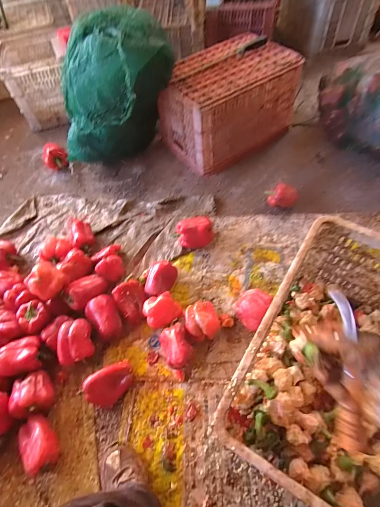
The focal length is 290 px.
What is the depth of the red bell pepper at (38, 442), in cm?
70.8
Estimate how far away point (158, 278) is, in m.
0.86
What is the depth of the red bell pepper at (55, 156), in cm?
126.4
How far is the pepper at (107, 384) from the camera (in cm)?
75.9
